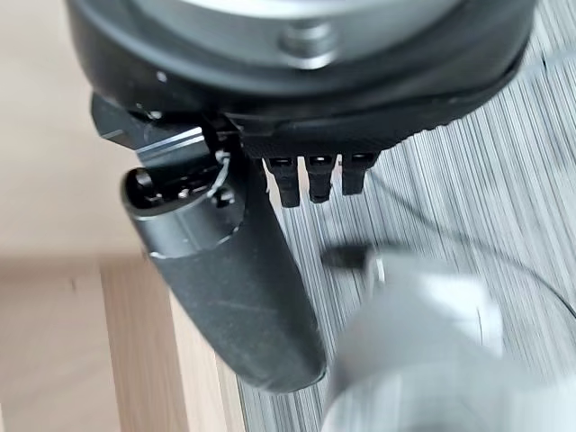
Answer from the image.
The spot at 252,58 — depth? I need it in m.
0.045 m.

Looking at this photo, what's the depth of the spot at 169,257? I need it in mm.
61 mm.

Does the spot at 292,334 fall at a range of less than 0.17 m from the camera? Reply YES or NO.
YES.

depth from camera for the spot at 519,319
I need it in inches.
20.1 in.

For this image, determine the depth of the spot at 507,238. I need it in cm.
52.5 cm.

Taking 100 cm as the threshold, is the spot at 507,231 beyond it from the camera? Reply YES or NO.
NO.

